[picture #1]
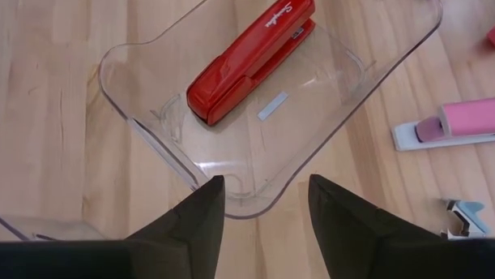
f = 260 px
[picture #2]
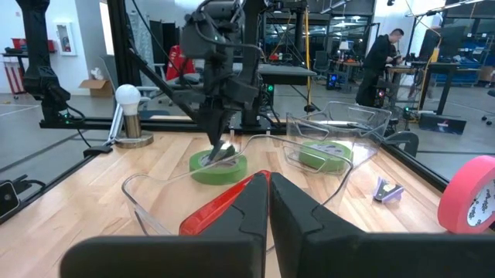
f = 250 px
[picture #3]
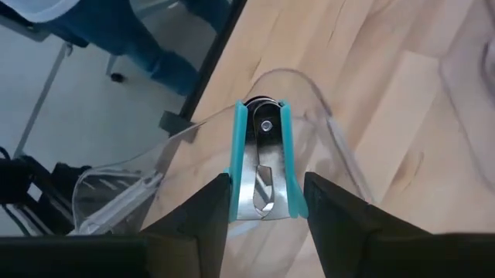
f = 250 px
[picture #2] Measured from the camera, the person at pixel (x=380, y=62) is 413.4 centimeters away.
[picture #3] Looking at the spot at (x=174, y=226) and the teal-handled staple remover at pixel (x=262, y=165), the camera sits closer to the spot at (x=174, y=226).
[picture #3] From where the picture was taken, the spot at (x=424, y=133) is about 23.8 centimeters away.
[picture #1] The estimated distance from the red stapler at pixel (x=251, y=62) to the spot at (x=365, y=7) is 19.9 centimeters.
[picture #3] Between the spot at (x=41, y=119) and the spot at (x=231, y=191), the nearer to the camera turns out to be the spot at (x=231, y=191).
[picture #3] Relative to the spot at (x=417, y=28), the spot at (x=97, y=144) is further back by 116.0 centimeters.
